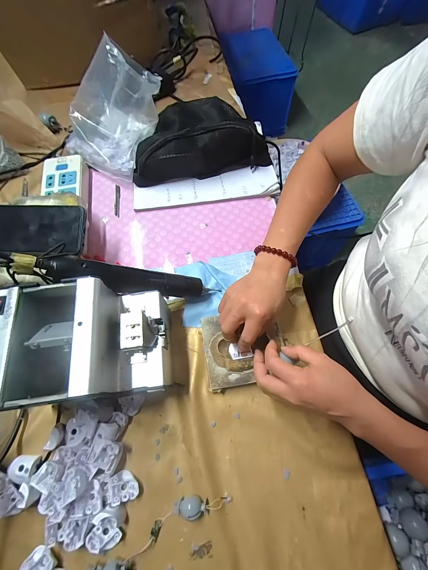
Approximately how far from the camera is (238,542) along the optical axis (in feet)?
0.971

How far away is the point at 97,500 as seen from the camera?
30.1 cm

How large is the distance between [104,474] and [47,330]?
0.203 metres

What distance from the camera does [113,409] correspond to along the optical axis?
0.351 meters

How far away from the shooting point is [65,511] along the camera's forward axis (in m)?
0.298

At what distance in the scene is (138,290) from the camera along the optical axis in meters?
0.344

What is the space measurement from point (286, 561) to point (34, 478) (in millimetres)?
327

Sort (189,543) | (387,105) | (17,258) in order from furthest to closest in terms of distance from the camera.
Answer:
1. (189,543)
2. (17,258)
3. (387,105)

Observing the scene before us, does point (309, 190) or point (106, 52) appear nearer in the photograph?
point (309, 190)

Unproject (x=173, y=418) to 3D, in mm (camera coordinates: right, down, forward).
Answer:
(-58, 190, 348)

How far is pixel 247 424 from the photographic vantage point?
345 mm

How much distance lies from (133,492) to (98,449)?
7.1 cm

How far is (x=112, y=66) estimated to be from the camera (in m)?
0.497

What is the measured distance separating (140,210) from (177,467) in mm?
441

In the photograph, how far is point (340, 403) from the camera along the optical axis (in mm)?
258

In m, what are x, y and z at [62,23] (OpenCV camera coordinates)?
(-0.411, -0.711, 0.666)

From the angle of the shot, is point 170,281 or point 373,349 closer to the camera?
point 373,349

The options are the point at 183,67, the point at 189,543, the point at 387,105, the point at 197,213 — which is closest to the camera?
the point at 387,105

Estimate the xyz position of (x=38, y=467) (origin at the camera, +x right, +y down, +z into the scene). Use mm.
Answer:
(-239, 248, 333)

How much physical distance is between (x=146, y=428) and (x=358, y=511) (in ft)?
0.963

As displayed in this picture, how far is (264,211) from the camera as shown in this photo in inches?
19.10

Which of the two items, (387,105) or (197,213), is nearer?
(387,105)

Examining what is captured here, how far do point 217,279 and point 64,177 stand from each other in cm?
39.3
